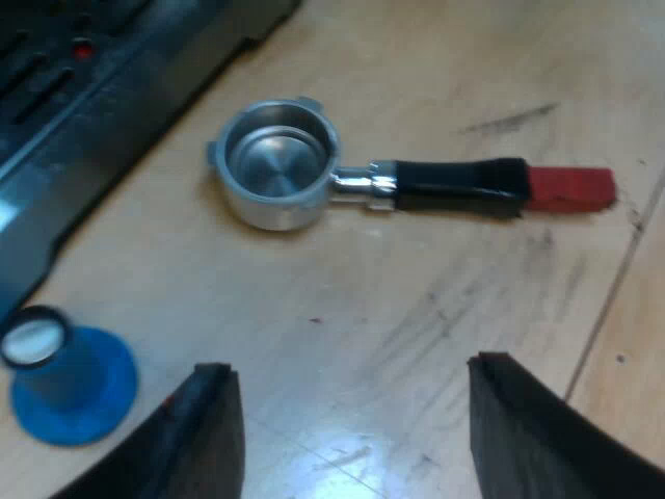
Operator: At what distance from the camera does the spot at pixel (259, 237) appear in millimeters? Use a full sentence.
Robot: The estimated depth of the spot at pixel (259, 237) from the camera is 321 millimeters.
Operator: At what distance from the camera does the spot at pixel (47, 115) appear in millimeters? Use a full sentence.
Robot: The estimated depth of the spot at pixel (47, 115) from the camera is 271 millimeters.
Operator: At what distance from the camera does the spot at pixel (510, 217) appear in millimeters? Use a full sentence.
Robot: The estimated depth of the spot at pixel (510, 217) from the camera is 340 millimeters.
Operator: At what distance from the camera does the spot at pixel (142, 355) appear in millimeters? Use a full sentence.
Robot: The estimated depth of the spot at pixel (142, 355) from the camera is 288 millimeters.
